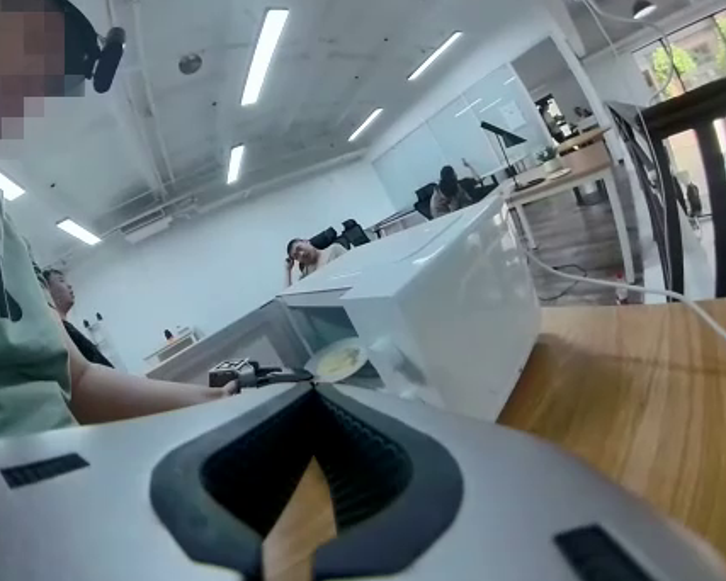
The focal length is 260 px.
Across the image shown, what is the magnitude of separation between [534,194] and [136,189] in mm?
5546

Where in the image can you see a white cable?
(665, 293)

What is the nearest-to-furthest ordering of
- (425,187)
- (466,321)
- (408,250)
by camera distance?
(466,321), (408,250), (425,187)

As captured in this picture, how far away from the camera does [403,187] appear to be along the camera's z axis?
6096 millimetres

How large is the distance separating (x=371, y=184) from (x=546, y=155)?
5.11 m

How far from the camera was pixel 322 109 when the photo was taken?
15.349 feet

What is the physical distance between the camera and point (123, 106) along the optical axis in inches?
58.44

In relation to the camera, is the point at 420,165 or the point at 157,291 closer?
the point at 157,291

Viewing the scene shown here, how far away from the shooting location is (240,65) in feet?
7.66

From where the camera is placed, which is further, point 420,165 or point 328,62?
point 420,165

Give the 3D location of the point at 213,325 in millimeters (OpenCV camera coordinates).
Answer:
(-2922, 749, 4548)

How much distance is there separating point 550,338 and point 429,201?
9.312 ft

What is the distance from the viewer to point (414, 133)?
5205 mm

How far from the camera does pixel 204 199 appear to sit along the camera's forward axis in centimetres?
428.0

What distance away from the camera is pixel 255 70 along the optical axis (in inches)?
68.15

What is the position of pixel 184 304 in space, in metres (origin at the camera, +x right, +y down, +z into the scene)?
(-3.455, 0.354, 4.298)

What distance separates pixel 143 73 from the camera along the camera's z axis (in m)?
1.37

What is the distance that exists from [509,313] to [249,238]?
17.511 feet
